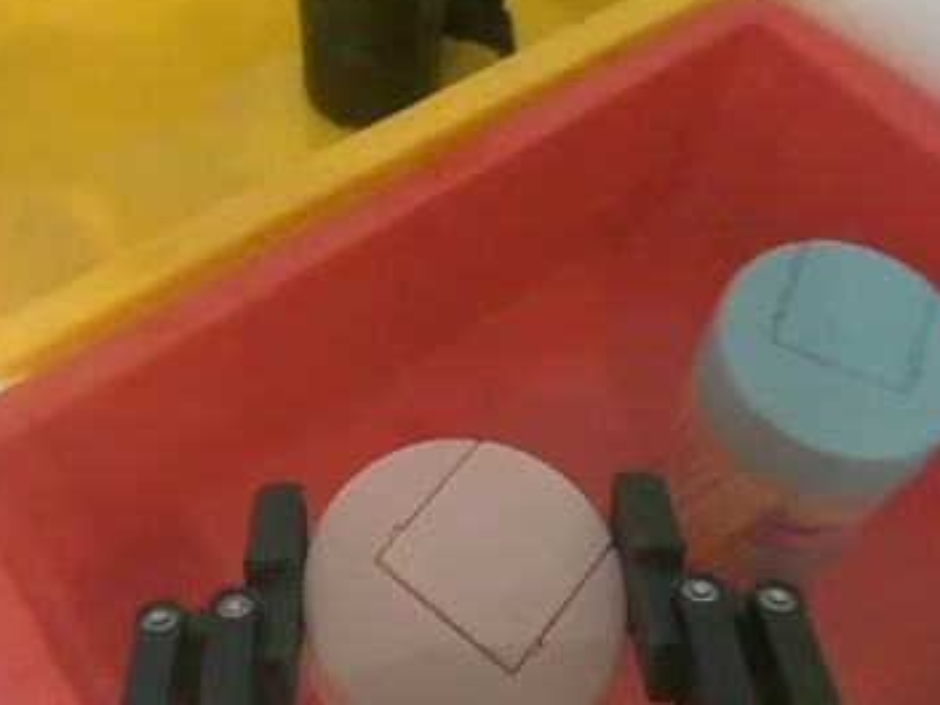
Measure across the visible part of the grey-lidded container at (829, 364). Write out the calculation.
Physical size ≈ 4.6 cm
Opposite edges: (713, 324), (890, 495)
Size in pixels = √((890 − 713)² + (495 − 324)²) = 246 px
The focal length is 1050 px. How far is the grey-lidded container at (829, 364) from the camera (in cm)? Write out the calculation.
Distance from the camera = focal length × physical size / size in pixels = 1050 × 4.6 / 246 = 19.6 cm
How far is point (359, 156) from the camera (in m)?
0.240
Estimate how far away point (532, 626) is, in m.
0.164
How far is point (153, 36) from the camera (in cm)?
35.6
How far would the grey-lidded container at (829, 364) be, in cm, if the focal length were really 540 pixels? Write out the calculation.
Distance from the camera = focal length × physical size / size in pixels = 540 × 4.6 / 246 = 10.1 cm
